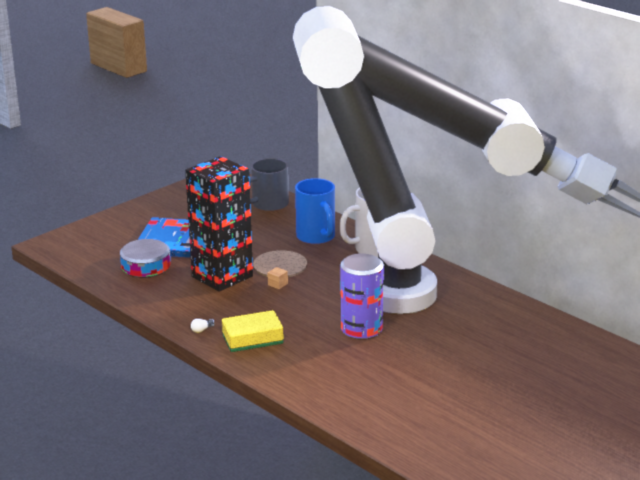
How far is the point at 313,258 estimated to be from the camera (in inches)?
94.17

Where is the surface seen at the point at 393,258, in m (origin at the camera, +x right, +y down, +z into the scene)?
(0.117, 0.029, 2.178)

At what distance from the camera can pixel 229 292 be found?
2.29 meters

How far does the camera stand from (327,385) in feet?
6.69

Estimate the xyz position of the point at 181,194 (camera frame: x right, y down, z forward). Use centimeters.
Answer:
(-26.5, -8.7, 262.7)

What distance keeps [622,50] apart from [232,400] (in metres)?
1.53

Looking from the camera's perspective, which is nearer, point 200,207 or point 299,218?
point 200,207

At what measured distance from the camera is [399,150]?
2.77 metres

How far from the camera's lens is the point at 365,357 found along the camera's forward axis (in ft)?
6.91

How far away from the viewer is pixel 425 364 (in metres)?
2.09

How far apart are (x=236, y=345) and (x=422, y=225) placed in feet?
1.14

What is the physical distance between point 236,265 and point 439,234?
24.05 inches

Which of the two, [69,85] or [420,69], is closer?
[420,69]

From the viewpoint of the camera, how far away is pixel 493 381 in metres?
2.04

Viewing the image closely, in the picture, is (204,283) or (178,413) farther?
(178,413)

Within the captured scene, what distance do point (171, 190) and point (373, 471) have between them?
3.065 ft

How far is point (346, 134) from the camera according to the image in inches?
82.51
